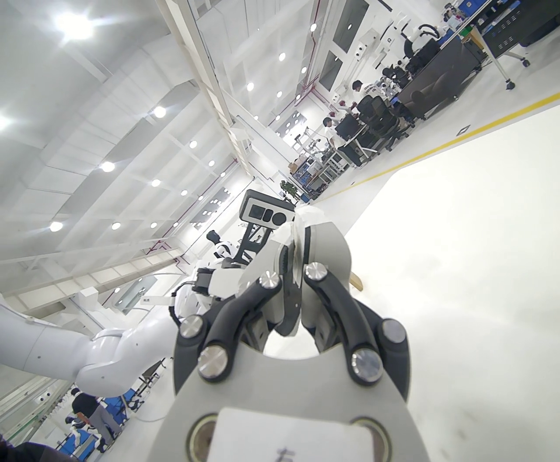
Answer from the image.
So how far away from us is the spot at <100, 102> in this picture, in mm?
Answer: The spot at <100, 102> sits about 2666 mm away.
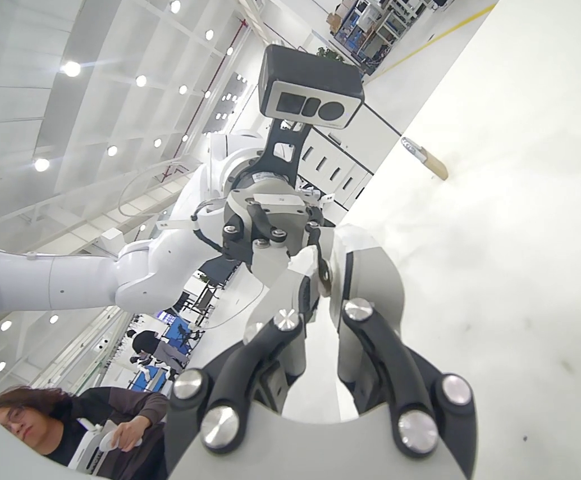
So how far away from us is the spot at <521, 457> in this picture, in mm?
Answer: The spot at <521, 457> sits about 110 mm away.
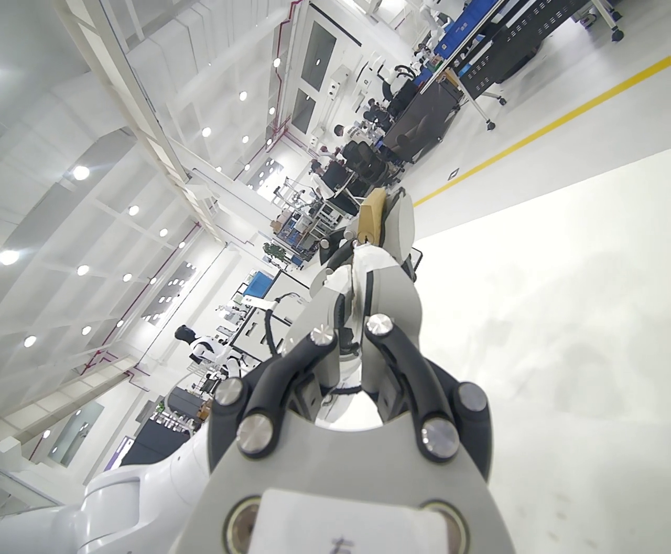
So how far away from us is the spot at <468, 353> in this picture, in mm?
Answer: The spot at <468, 353> sits about 350 mm away.
